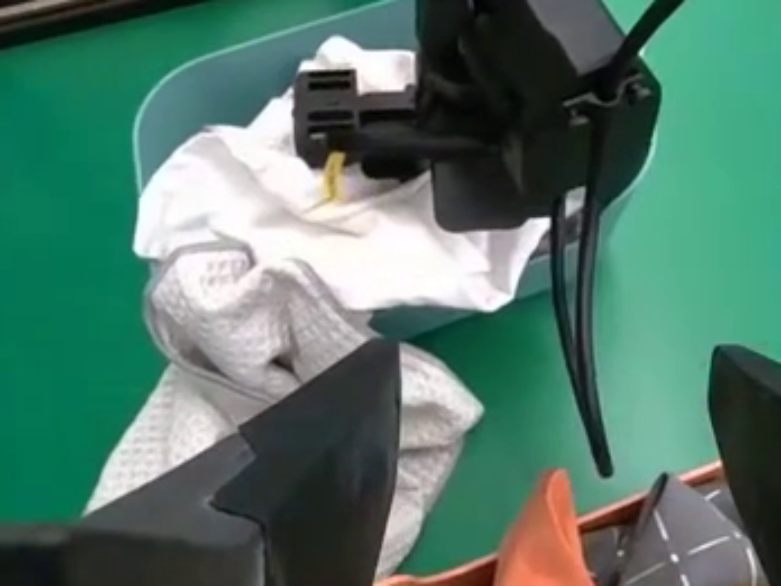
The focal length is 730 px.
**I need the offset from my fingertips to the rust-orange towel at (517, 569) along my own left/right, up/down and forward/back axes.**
0.1 cm left, then 17.5 cm down, then 14.1 cm forward.

